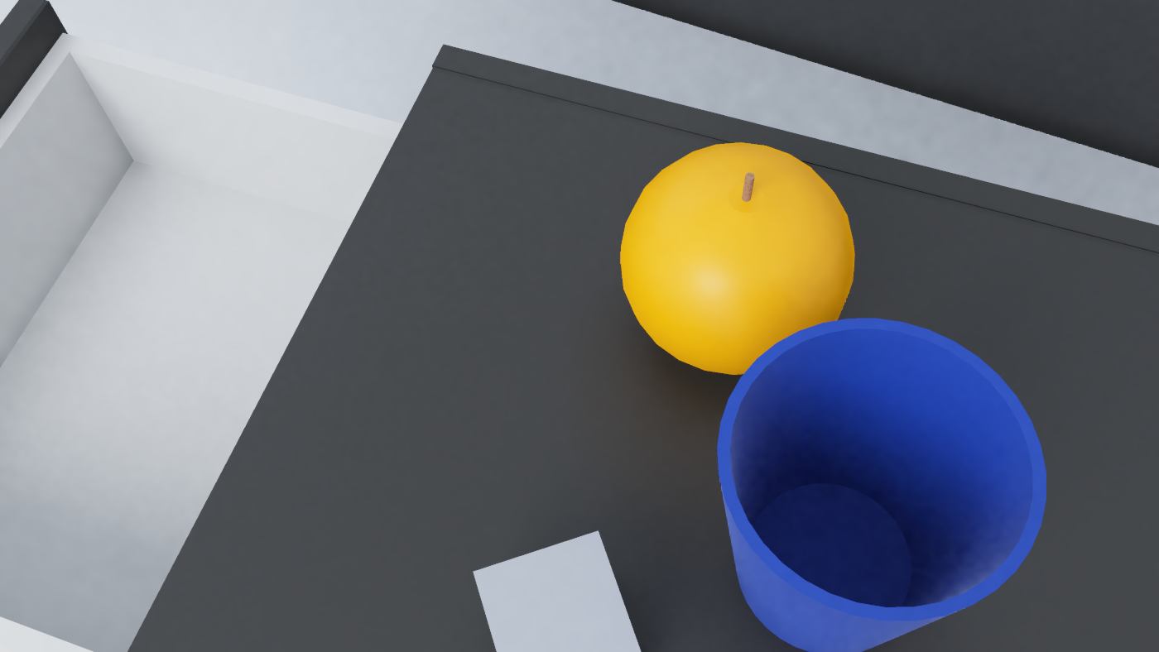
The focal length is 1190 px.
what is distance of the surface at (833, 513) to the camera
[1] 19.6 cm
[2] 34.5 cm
2
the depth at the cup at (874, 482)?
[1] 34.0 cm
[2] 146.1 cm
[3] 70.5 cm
1
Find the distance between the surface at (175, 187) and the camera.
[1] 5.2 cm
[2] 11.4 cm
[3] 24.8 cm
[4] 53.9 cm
4
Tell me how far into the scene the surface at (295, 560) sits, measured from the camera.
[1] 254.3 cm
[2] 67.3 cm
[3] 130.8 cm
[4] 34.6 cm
4
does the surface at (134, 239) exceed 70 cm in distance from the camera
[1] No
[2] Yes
1
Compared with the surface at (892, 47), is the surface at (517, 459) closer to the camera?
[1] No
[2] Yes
2
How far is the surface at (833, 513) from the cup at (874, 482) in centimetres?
1.5 cm
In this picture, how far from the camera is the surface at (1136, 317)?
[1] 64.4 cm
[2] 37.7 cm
2
